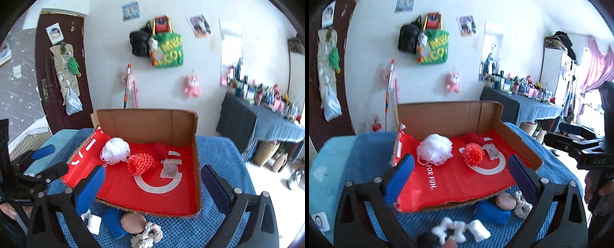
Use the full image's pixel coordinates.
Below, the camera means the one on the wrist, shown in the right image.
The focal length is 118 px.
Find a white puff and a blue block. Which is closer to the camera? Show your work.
White puff: pixel (434, 151), depth ~ 27.8 cm
Blue block: pixel (492, 212), depth ~ 18.2 cm
Depths: 18.2 < 27.8
Answer: blue block
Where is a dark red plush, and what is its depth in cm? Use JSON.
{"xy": [474, 138], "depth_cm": 39.1}
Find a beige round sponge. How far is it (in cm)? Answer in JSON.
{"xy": [505, 200], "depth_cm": 20.2}
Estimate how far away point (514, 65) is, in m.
1.490
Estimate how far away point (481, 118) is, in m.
0.432
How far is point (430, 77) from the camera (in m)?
1.225
